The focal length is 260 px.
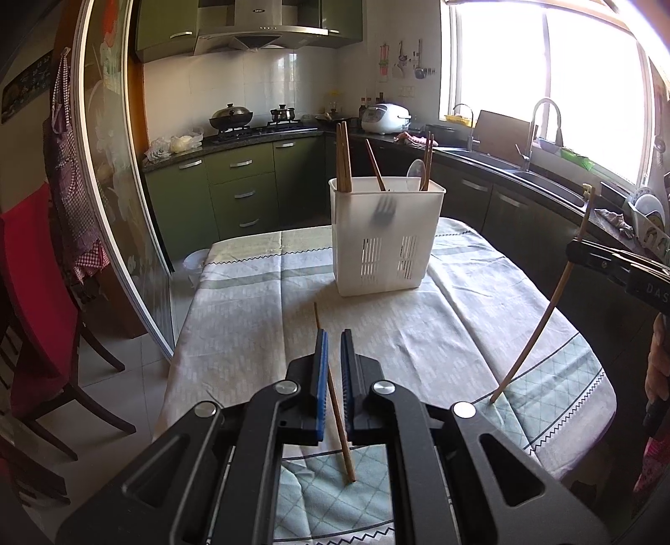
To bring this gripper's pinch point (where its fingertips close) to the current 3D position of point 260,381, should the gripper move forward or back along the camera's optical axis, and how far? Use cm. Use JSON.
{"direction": "forward", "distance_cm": 12.9}

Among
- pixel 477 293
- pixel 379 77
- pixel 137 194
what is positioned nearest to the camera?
pixel 477 293

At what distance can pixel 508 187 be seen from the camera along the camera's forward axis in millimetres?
755

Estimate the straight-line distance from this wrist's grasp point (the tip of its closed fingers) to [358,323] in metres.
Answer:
0.20

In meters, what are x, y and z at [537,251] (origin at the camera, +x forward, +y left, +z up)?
(0.724, -0.753, 0.085)

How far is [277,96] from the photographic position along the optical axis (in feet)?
5.83

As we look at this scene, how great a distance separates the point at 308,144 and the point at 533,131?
143.2 cm

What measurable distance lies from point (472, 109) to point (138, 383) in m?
2.51

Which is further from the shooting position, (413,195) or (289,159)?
(289,159)

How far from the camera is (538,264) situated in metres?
0.73

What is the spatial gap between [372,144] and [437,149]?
1.307ft

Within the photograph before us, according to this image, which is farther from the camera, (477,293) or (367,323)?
(477,293)

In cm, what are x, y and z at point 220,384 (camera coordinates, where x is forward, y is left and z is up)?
(25.2, 12.7, -12.3)

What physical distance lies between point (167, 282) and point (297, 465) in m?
1.59

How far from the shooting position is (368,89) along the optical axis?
172.6 centimetres

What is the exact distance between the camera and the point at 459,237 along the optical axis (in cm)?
51.9

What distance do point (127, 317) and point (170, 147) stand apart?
1.11 metres

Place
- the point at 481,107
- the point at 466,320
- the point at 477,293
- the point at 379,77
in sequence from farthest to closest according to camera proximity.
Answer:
the point at 379,77, the point at 481,107, the point at 477,293, the point at 466,320

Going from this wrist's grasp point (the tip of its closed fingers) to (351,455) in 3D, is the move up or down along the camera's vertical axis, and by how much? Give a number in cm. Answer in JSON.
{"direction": "down", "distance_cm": 13.1}

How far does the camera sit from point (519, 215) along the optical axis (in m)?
0.75

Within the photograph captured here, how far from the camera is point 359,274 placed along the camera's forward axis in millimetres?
348

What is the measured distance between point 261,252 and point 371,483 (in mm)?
409

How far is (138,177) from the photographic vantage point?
1080 mm

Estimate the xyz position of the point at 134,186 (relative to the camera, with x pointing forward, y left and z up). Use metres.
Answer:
(1.025, 1.070, 0.478)

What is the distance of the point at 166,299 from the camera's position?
1233 mm

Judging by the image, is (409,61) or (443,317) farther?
(409,61)

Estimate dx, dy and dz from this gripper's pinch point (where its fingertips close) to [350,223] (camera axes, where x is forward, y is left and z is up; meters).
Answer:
(0.165, -0.020, 0.094)
